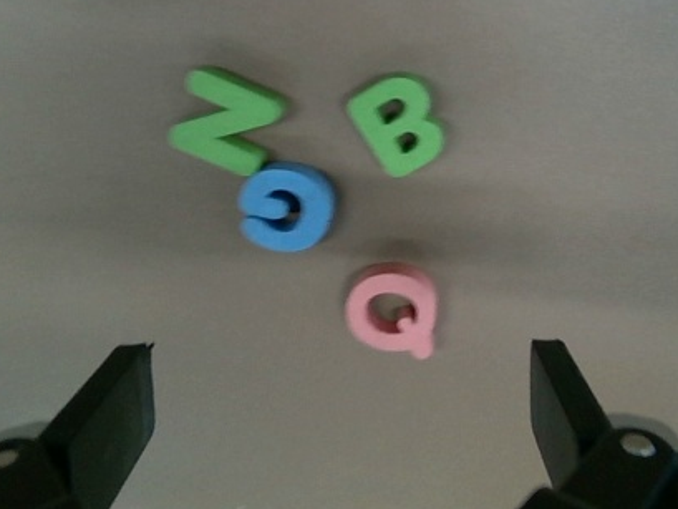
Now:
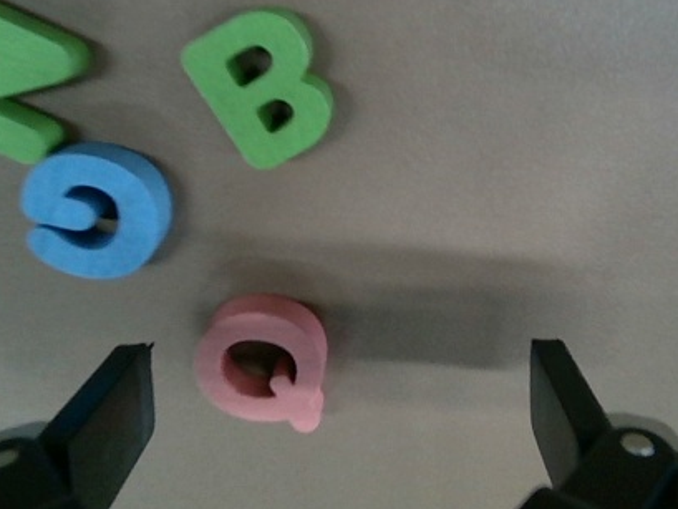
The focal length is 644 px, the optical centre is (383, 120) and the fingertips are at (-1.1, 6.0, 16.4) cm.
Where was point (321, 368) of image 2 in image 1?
[433, 311]
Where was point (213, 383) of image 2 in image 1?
[359, 324]
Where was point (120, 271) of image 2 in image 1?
[301, 245]
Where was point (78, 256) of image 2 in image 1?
[275, 236]
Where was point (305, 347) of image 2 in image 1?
[422, 296]
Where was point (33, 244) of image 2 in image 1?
[245, 229]
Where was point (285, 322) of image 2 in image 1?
[409, 279]
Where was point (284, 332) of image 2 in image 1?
[407, 286]
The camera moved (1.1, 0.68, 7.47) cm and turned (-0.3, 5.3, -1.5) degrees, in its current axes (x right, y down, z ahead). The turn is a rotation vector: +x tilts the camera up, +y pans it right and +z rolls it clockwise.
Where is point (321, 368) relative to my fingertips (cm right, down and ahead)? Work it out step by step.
In image 1: (433, 311)
Lens distortion: small
With the camera's turn undone = (433, 311) rotated by (0.3, -5.3, 1.5) degrees = (368, 307)
Parallax in y = 307 − 368 = -61 px
Pixels from centre = 307 − 120 = 187 px
Depth = (focal length × move down − pixels from centre × move ahead) ÷ parallax = (644 × 0.68 − 187 × 7.47) ÷ (-61) = (437.92 − 1396.89) ÷ (-61) = -958.97 ÷ (-61) = 15.7 cm
Right of the camera = (x − centre x) × depth ÷ focal length = (321 − 383) × 15.7 ÷ 644 = -1.5 cm
Down from the camera = (y − centre y) × depth ÷ focal length = (368 − 120) × 15.7 ÷ 644 = 6.0 cm
Offset = (right, down, depth) − fingertips = (-1.5, 6.0, 15.7) − (-1.1, 6.0, 16.4) = (-0.4, 0.0, -0.7) cm
Would closing now pinch that exact spot? yes
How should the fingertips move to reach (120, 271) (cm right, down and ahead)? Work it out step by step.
In image 1: (301, 245)
Lens distortion: small
With the camera's turn undone = (301, 245) rotated by (0.3, -5.3, 1.5) degrees = (236, 241)
Parallax in x = 236 − 120 = 116 px
Pixels from centre = 236 − 383 = -147 px
Depth = (focal length × move right − pixels from centre × move ahead) ÷ parallax = (644 × 1.1 − (-147) × 7.47) ÷ 116 = (708.4 − (-1098.09)) ÷ 116 = 1806.49 ÷ 116 = 15.6 cm
Right of the camera = (x − centre x) × depth ÷ focal length = (120 − 383) × 15.6 ÷ 644 = -6.4 cm
Down from the camera = (y − centre y) × depth ÷ focal length = (271 − 120) × 15.6 ÷ 644 = 3.7 cm
Offset = (right, down, depth) − fingertips = (-6.4, 3.7, 15.6) − (-1.1, 6.0, 16.4) = (-5.3, -2.3, -0.8) cm
Would closing now pinch that exact spot? no
